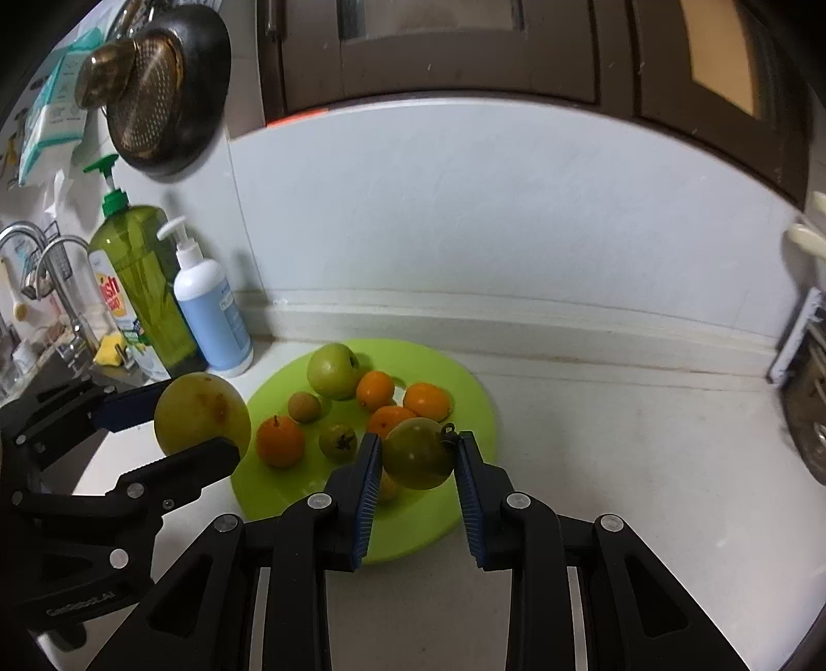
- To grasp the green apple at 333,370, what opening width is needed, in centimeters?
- 4.9cm
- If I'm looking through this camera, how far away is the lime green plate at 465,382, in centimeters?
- 27.5cm
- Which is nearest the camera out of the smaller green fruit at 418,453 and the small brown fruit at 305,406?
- the smaller green fruit
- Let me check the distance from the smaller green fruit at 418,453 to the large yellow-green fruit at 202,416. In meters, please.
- 0.089m
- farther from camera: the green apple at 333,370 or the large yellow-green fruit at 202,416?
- the green apple
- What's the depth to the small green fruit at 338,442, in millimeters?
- 224mm
